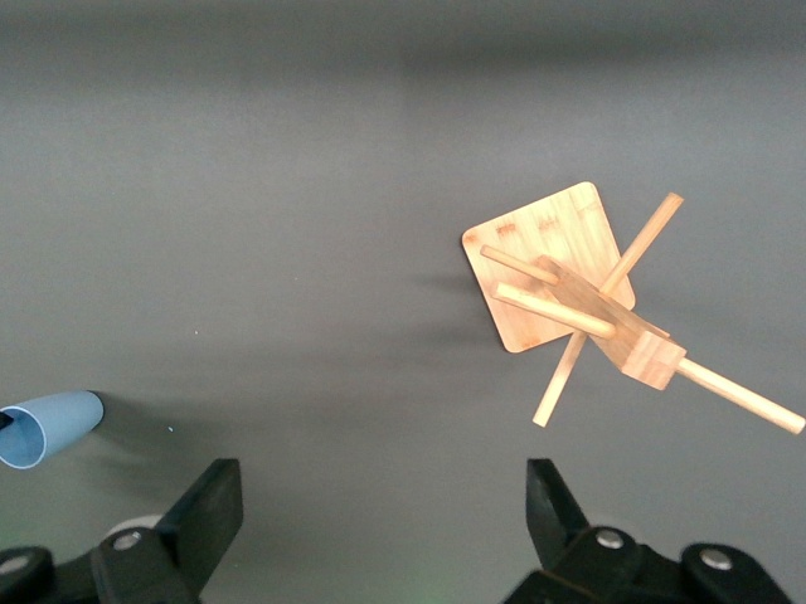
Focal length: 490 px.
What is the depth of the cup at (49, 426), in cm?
64.2
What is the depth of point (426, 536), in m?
0.666
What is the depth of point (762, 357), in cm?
56.8
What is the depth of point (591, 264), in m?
0.558
